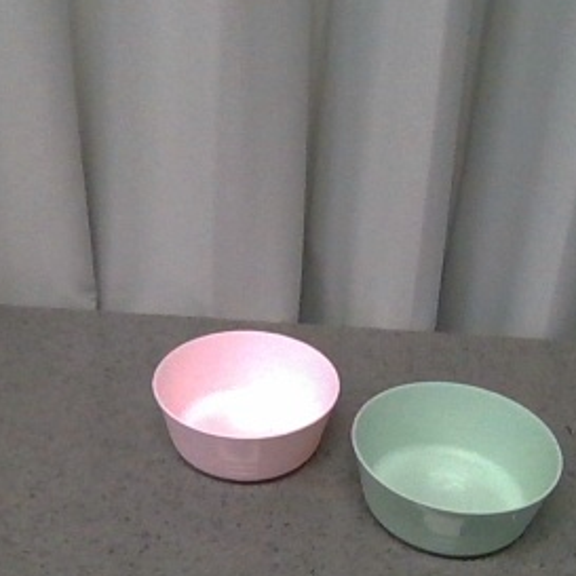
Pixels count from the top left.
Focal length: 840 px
width of the round pink plastic bowl seen at (245, 406)? (Unit: centimeters) Answer: 11.3 cm
Let me know the depth of the pale grey pleated curtain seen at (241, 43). (Unit: centimeters) Answer: 57.3 cm
What's the z-distance of the round pale green plastic bowl seen at (454, 467) from the camera? (Unit: centimeters) Answer: 52.7 cm
Report the depth value at the round pink plastic bowl seen at (245, 406). (Unit: centimeters) Answer: 58.8 cm
